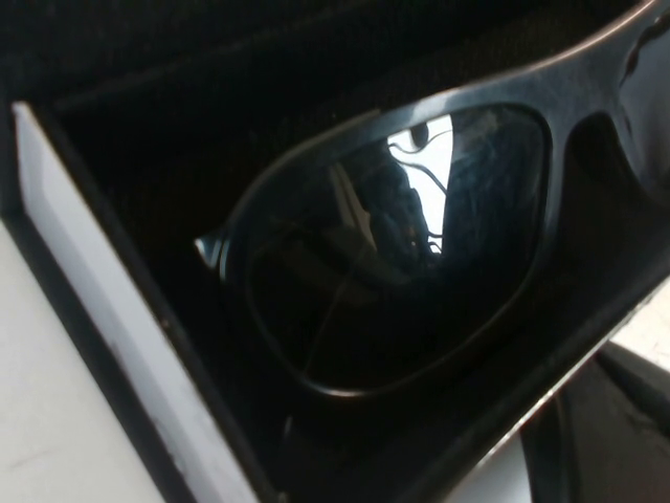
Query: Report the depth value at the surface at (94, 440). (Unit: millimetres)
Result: 104
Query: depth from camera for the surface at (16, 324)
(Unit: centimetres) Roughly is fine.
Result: 11
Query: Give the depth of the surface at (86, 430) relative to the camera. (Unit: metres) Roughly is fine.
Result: 0.10
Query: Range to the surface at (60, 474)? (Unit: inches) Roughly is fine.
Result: 4
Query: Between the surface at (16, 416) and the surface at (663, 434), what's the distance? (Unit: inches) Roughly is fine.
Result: 4
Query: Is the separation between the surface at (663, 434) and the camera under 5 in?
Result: Yep.
